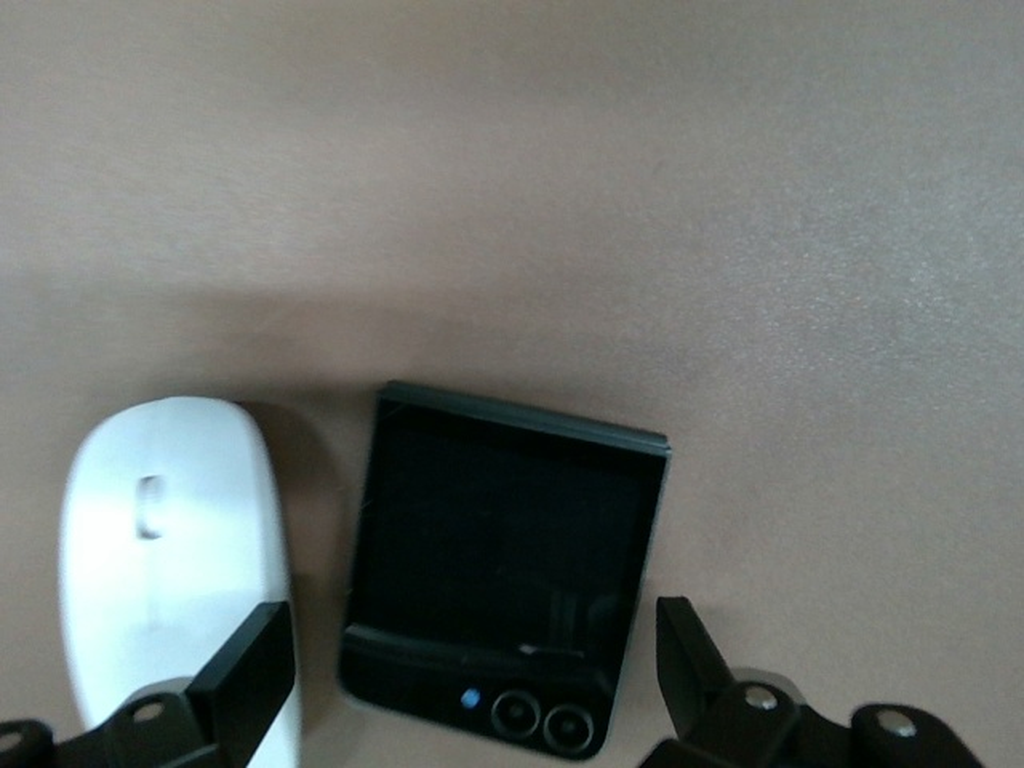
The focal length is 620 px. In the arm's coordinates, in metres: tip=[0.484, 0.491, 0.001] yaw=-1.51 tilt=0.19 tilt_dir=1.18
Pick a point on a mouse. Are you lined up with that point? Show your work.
Mouse: at (168, 560)
Where the gripper would land: (475, 611)
Gap right in the image ≈ -0.071 m
Gap up in the image ≈ 0.019 m
Image right, in the arm's axes = (cos(yaw), sin(yaw)) = (cos(-1.51), sin(-1.51)) = (0.061, -0.998)
Image up, in the arm's axes = (-sin(yaw), cos(yaw)) = (0.998, 0.061)
Move = gap right · image right + gap up · image up = -0.071 · (0.061, -0.998) + 0.019 · (0.998, 0.061) = (0.015, 0.072) m
Target = tip + move = (0.484, 0.491) + (0.015, 0.072) = (0.499, 0.563) m
Distance to move = √(0.015² + 0.072²) = 0.074 m
Lined up (within 0.02 m)? 0.074 ≥ 0.02, so no
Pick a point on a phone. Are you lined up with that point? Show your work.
Phone: at (504, 560)
Where the gripper would land: (475, 611)
Gap right in the image ≈ 0.010 m
Gap up in the image ≈ 0.019 m
Image right, in the arm's axes = (cos(yaw), sin(yaw)) = (cos(-1.51), sin(-1.51)) = (0.061, -0.998)
Image up, in the arm's axes = (-sin(yaw), cos(yaw)) = (0.998, 0.061)
Move = gap right · image right + gap up · image up = 0.010 · (0.061, -0.998) + 0.019 · (0.998, 0.061) = (0.020, -0.009) m
Target = tip + move = (0.484, 0.491) + (0.020, -0.009) = (0.504, 0.482) m
Distance to move = √(0.020² + (-0.009)²) = 0.022 m
Lined up (within 0.02 m)? 0.022 ≥ 0.02, so no
